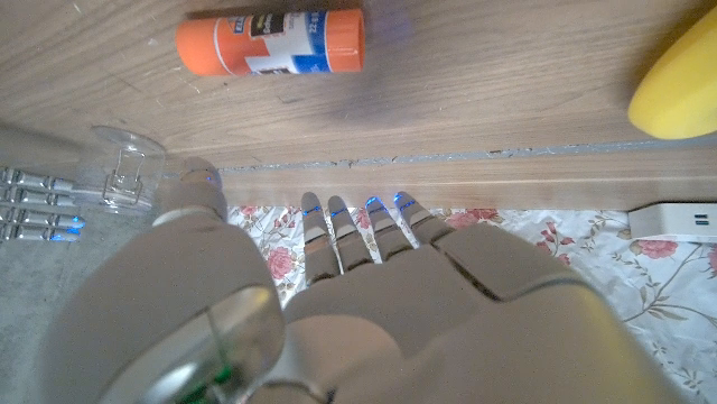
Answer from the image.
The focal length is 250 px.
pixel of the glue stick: [269, 42]
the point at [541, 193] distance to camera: 38.0 cm.
